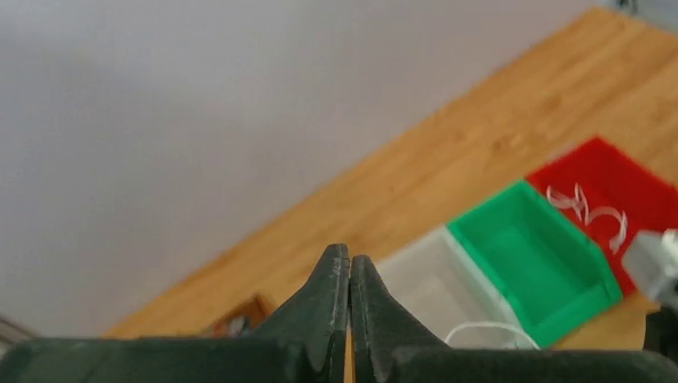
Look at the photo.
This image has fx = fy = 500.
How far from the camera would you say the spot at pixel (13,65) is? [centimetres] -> 54.7cm
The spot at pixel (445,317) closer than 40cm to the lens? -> no
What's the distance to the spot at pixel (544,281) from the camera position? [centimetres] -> 62.2cm
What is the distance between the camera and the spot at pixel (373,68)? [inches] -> 30.6in
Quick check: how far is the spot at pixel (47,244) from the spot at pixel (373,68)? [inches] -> 21.0in
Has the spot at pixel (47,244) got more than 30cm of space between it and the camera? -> yes
